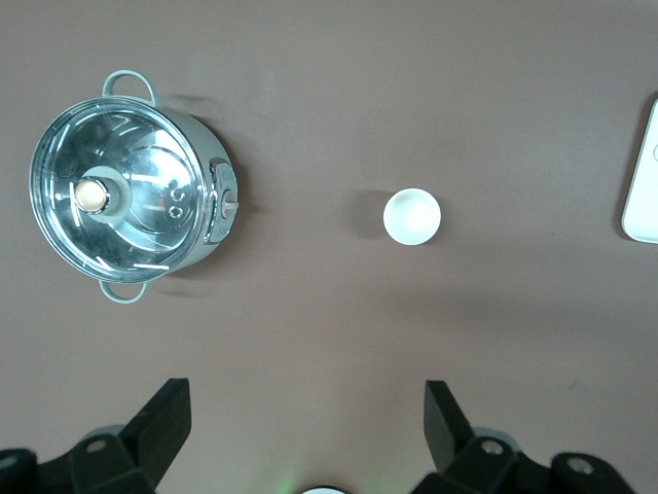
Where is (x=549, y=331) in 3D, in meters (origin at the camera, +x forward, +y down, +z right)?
(0.640, 0.130, 0.351)

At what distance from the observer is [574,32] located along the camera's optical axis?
562 millimetres

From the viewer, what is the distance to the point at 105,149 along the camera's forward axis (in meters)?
0.57

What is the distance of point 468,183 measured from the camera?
611mm

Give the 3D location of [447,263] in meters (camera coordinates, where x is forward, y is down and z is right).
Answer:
(0.635, 0.020, 0.184)

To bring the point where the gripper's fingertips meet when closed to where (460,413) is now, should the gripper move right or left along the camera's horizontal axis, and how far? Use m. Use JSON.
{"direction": "right", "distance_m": 0.050}

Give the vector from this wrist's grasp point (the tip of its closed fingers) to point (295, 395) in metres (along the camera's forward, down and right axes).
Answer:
(0.532, 0.190, -0.054)

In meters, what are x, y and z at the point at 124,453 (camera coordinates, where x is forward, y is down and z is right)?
(0.108, 0.055, -0.057)

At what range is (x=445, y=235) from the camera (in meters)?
0.63

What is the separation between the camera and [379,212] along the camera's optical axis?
630 mm

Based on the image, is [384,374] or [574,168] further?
[384,374]

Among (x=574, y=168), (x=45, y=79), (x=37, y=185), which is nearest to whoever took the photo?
(x=37, y=185)

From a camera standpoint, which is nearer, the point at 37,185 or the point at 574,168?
the point at 37,185

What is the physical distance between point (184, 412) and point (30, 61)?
0.74 meters

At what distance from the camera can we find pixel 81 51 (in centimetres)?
62.3

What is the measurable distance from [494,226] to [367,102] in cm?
27.4

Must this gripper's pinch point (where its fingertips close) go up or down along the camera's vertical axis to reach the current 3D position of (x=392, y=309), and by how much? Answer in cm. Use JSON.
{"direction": "down", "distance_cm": 3.3}

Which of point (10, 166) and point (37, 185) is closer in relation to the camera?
point (37, 185)

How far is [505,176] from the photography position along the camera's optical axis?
60.5cm

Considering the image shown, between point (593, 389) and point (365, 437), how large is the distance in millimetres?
389

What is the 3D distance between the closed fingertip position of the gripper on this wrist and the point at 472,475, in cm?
8.1

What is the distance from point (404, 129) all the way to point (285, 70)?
0.20 m

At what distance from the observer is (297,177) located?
631mm

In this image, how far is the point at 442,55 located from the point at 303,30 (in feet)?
0.69

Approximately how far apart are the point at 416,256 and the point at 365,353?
18.5cm

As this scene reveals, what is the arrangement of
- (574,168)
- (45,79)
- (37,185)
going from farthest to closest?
(45,79)
(574,168)
(37,185)

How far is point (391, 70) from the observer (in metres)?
0.59
